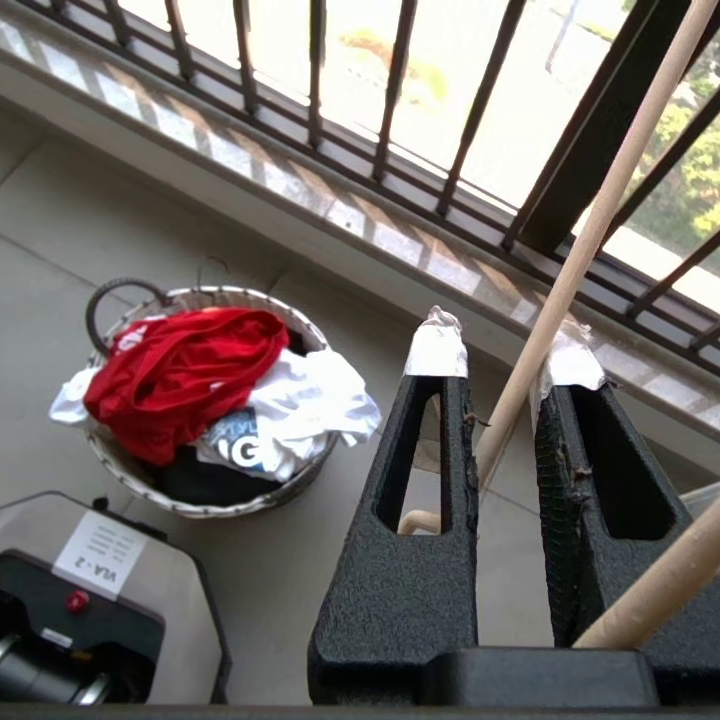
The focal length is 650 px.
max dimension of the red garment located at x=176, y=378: 25.1 cm.
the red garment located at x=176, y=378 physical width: 17.7 cm.
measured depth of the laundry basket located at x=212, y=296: 104.0 cm.
